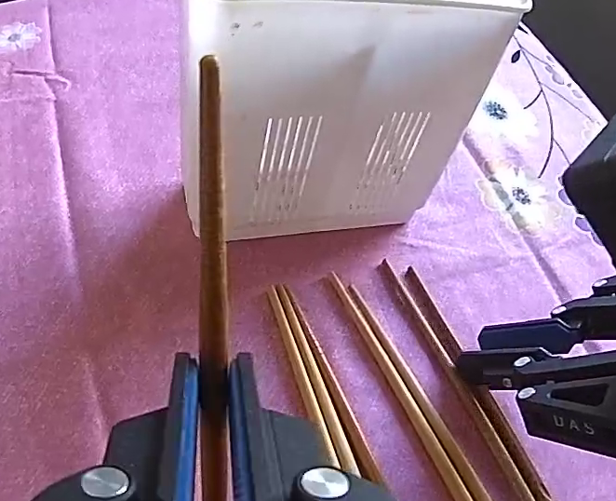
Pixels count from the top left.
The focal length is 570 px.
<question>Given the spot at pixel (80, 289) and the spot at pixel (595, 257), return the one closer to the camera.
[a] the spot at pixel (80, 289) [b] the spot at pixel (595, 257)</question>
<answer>[a]</answer>
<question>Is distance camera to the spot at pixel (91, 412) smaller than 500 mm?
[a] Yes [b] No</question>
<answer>[a]</answer>
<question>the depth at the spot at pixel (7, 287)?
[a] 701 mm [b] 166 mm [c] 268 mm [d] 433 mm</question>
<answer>[c]</answer>
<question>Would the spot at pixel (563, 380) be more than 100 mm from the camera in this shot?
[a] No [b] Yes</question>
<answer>[b]</answer>
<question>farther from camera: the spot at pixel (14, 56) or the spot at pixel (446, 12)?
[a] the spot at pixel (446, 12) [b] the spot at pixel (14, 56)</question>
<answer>[b]</answer>
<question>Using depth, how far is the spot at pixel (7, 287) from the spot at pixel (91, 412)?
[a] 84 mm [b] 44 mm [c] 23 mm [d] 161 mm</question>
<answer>[a]</answer>
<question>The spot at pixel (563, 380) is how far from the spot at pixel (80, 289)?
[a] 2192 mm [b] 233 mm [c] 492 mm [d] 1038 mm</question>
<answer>[b]</answer>
